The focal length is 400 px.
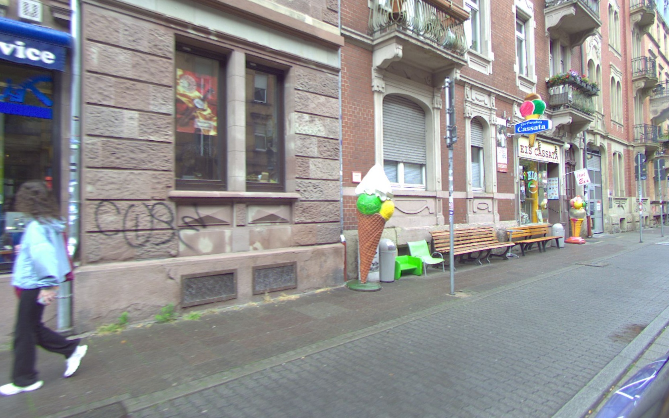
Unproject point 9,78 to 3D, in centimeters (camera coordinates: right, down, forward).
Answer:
(-344, -133, 396)

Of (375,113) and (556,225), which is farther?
(556,225)

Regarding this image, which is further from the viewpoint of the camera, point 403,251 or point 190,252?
point 403,251

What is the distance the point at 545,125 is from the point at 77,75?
13825 mm

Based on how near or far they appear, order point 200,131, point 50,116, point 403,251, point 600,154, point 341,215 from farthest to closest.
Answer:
point 600,154 > point 403,251 > point 341,215 > point 200,131 > point 50,116

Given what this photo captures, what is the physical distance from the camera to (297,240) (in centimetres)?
631

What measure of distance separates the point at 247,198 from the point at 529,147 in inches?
410

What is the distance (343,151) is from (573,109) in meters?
10.6

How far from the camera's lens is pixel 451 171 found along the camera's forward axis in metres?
9.78

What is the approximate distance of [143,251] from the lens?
4.67 metres

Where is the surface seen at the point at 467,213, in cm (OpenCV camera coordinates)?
(334, 10, 1024)

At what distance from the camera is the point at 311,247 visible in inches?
254

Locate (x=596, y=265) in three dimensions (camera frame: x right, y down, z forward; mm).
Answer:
(5965, 1225, 9498)

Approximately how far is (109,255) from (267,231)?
87.0 inches

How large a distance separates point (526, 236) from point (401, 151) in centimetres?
601

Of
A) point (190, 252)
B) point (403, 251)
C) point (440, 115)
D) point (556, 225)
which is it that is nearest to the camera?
point (190, 252)

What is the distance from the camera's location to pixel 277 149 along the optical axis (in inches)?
256

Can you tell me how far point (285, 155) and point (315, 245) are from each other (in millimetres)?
1507

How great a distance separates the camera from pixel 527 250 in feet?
39.9

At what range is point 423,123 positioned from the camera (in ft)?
30.6

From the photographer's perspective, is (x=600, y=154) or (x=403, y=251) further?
(x=600, y=154)

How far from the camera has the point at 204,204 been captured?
528 centimetres

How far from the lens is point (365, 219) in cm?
656
